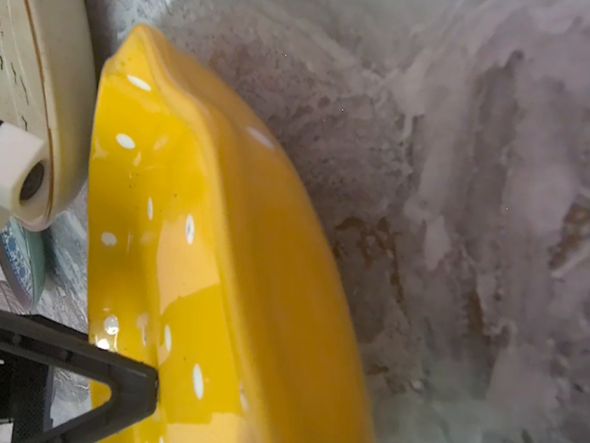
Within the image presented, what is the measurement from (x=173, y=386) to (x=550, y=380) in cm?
12.2

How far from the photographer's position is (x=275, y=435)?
0.229 feet

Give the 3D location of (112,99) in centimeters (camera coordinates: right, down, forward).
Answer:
(-6.0, -3.7, 15.4)

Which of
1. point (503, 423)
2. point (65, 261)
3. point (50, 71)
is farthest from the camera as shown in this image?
point (65, 261)

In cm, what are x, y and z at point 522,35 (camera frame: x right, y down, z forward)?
(3.9, -3.0, 8.0)

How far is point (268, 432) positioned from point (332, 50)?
80 mm

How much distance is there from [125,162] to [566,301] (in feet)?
0.475

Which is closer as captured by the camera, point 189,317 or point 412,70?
point 412,70

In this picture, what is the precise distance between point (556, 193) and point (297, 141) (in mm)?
66

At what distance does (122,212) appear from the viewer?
0.604ft

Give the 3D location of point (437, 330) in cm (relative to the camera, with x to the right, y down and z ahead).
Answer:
(3.3, 2.3, 10.9)

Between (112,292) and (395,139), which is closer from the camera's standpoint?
(395,139)

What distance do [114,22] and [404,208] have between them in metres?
0.145

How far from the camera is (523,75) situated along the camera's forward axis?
0.082 meters

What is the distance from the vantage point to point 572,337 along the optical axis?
3.42 inches

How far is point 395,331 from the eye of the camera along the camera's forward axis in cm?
11.9

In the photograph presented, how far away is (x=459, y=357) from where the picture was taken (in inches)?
4.19

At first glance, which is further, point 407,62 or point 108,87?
point 108,87

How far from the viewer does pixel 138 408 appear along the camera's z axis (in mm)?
162

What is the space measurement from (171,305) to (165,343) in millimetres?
14

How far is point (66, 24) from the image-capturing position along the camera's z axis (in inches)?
7.35

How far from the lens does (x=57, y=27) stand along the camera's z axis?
18.4 cm

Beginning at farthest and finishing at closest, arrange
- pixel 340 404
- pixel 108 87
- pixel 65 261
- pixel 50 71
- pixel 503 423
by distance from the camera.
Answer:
pixel 65 261 > pixel 50 71 > pixel 108 87 > pixel 503 423 > pixel 340 404
